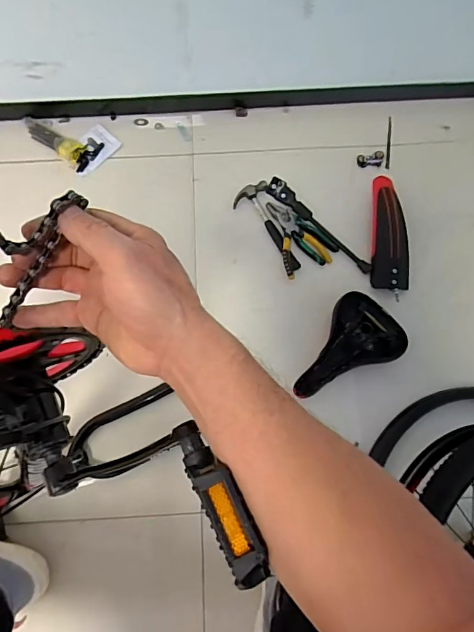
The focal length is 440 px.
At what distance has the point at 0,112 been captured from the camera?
1090 millimetres

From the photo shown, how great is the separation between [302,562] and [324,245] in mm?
780

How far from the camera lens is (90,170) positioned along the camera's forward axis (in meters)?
1.024

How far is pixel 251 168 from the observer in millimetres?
1002

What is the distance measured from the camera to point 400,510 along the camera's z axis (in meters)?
0.246

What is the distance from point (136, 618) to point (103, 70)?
1.114 m

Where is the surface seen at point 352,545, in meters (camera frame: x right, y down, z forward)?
(0.063, 0.125, 0.238)

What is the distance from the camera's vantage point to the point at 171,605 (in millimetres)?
786

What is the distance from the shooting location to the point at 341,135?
1.041 m

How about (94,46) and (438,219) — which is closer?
(94,46)

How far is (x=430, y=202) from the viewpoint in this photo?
107.7 centimetres

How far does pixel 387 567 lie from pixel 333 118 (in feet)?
3.490

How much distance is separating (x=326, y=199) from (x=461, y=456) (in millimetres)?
601

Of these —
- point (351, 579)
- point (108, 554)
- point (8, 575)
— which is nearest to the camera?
point (351, 579)

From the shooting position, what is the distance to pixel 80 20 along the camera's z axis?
0.899 meters

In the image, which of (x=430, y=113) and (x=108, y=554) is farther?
(x=430, y=113)

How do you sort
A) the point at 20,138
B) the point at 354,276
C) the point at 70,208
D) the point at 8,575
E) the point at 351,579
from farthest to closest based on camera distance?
the point at 20,138
the point at 354,276
the point at 8,575
the point at 70,208
the point at 351,579

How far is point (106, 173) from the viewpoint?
3.382ft

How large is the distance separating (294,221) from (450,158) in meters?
0.413

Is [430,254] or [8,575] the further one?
[430,254]

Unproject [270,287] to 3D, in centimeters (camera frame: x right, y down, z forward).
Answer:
(7.0, -5.9, 92.1)

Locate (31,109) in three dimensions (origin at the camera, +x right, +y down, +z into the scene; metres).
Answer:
(-0.503, -0.506, 1.066)

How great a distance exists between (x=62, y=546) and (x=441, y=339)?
98.0cm
